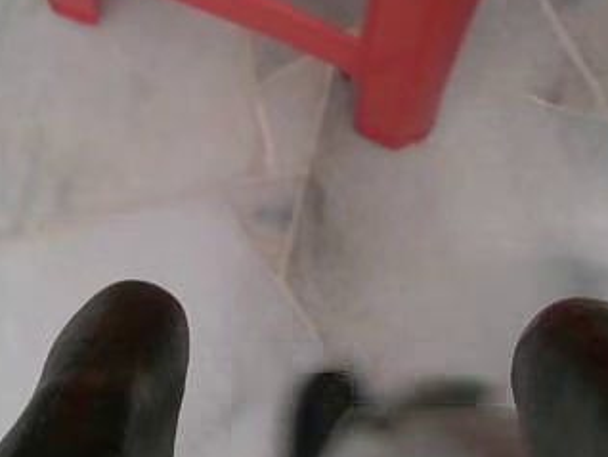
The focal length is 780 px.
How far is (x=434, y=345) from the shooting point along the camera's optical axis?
63.8cm

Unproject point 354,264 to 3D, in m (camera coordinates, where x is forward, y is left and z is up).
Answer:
(0.645, -0.042, -0.031)

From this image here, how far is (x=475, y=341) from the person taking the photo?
640 millimetres

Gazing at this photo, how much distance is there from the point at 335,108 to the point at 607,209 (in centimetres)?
24.5

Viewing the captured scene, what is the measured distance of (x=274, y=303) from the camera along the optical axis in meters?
0.638

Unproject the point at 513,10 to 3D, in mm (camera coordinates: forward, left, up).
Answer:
(683, -179, 185)

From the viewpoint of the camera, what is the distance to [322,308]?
0.639 meters

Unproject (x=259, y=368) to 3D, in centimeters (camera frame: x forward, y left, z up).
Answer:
(62.9, 3.7, -11.5)

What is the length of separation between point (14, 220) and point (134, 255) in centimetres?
10.3

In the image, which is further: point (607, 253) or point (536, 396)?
point (607, 253)

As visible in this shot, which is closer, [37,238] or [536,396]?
[536,396]

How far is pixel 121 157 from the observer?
64.9cm

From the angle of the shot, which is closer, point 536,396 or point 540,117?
point 536,396

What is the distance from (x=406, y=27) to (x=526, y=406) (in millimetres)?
404

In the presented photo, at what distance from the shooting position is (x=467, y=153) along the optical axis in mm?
662

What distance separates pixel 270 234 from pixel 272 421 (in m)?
0.154

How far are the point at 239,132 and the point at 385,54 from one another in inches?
7.02

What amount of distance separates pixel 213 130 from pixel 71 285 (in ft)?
0.568

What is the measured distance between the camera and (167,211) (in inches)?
25.37

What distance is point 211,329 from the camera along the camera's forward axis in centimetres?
63.2

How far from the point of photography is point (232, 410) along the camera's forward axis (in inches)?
24.54
